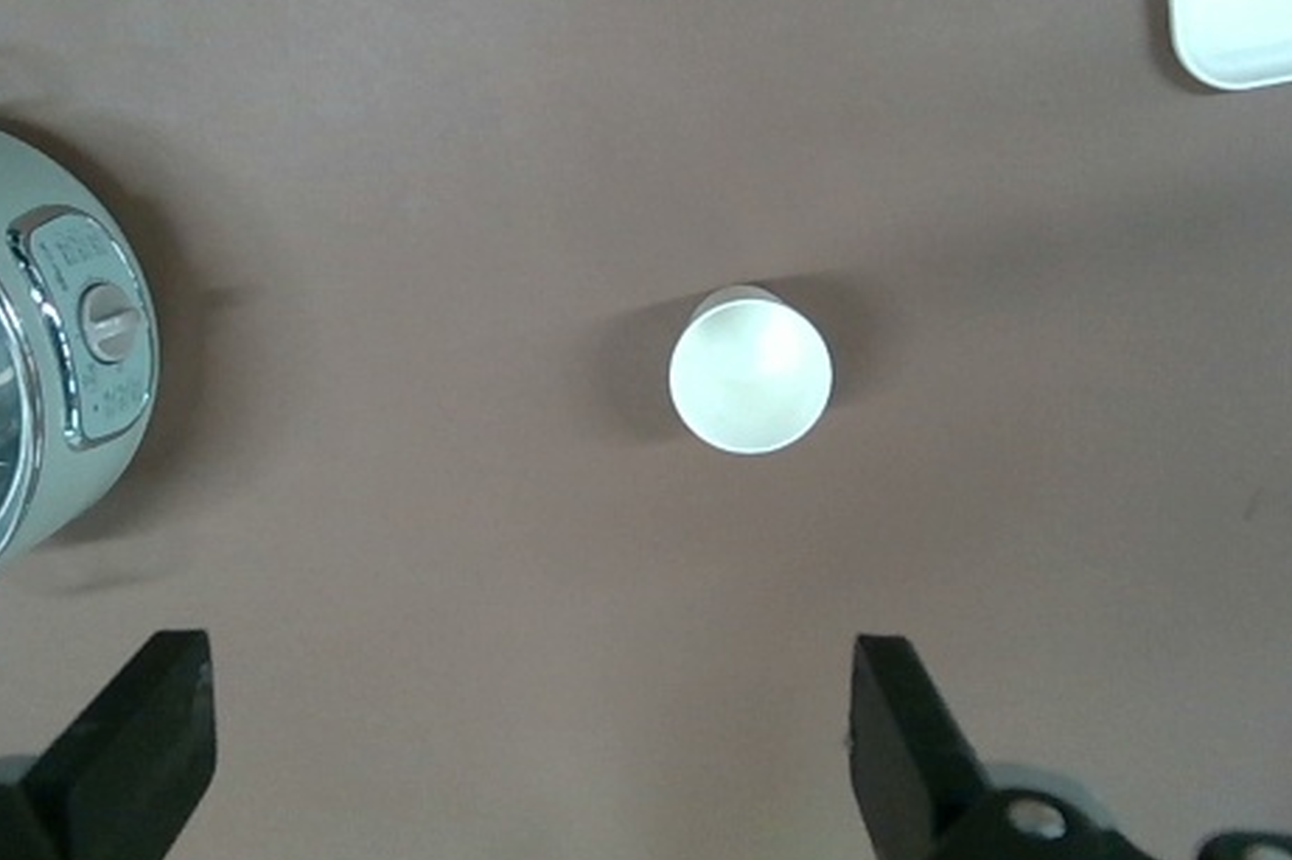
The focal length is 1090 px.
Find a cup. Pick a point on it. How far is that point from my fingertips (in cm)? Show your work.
Where the fingertips would meet: pixel (532, 694), depth ≈ 16.4 cm
Cup: pixel (749, 376), depth ≈ 51.8 cm
Ahead = object depth - fingertip depth = 51.8 - 16.4 = 35.4 cm
Right of the fingertips ≈ 8.1 cm
Down from the fingertips ≈ -1.8 cm
Distance = sqrt(ahead^2 + right^2 + down^2) = sqrt(35.4^2 + 8.1^2 + (-1.8)^2) = 36.4 cm
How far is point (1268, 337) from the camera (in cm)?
58.2
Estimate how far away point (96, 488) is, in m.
0.58
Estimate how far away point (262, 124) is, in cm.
59.9
